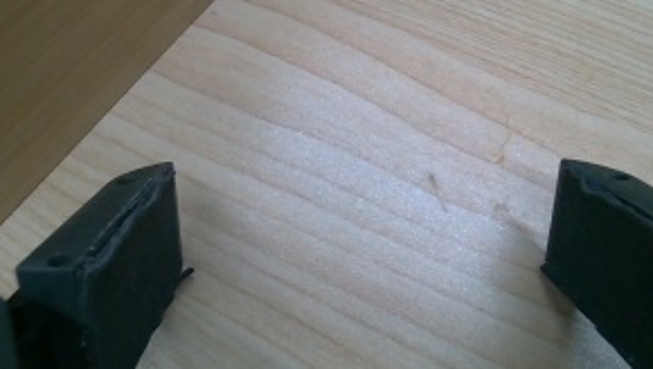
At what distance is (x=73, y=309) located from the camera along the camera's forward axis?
0.059m

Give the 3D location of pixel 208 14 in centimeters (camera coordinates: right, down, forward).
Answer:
(-3.3, -4.7, 13.3)

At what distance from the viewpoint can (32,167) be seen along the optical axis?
106 mm

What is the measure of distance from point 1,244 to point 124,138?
0.111ft

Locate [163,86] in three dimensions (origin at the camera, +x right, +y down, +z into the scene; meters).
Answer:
(-0.041, -0.025, 0.122)

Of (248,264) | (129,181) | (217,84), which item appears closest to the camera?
(129,181)

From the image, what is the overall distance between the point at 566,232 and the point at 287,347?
0.178 ft

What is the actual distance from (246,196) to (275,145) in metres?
0.015

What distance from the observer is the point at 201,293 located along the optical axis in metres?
0.100

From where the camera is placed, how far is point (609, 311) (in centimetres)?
7.5

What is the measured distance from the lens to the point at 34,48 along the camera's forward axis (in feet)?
0.303

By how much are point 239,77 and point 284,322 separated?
6.2 cm

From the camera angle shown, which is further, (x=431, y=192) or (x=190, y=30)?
(x=190, y=30)

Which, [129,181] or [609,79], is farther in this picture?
[609,79]

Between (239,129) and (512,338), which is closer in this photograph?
(512,338)

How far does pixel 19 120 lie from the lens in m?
0.097

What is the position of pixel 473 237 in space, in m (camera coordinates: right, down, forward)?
(0.031, 0.011, 0.106)

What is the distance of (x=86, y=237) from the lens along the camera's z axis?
0.208ft

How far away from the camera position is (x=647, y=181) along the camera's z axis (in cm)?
11.2

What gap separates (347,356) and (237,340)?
21mm

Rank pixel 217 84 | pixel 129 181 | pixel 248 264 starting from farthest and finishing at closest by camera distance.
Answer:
pixel 217 84, pixel 248 264, pixel 129 181

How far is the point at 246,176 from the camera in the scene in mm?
111
